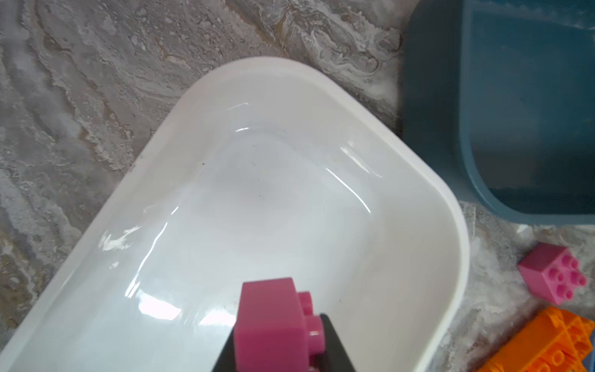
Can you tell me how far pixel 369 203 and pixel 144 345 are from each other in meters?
0.172

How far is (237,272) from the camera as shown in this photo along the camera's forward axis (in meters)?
0.170

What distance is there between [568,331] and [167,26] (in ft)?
1.234

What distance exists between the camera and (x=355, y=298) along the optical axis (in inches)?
7.33

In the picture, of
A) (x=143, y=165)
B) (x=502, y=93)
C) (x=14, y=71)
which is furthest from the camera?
(x=502, y=93)

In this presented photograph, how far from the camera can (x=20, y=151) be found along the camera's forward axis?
139mm

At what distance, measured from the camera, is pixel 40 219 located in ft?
0.467

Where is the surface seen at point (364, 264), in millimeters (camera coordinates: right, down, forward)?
(47, 53, 189)

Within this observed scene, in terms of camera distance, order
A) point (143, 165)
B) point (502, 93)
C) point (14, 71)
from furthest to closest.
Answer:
point (502, 93) → point (14, 71) → point (143, 165)

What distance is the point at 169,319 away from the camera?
0.526ft

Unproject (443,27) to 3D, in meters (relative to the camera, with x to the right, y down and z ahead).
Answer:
(0.080, -0.082, 0.147)

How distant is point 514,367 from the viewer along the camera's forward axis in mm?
214

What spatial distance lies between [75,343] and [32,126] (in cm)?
12.2

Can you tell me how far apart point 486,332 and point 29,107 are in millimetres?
368

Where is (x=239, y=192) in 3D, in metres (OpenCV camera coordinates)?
(-0.039, 0.005, 0.167)

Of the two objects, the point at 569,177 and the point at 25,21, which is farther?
the point at 569,177

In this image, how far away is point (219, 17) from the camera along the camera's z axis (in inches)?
6.51

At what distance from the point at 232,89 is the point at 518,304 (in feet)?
0.947

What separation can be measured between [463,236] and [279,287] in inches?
4.03

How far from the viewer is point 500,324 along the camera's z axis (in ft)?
0.768

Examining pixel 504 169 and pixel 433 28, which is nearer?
pixel 433 28

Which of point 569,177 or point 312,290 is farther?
point 569,177

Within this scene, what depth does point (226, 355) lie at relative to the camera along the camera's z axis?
7.3 cm
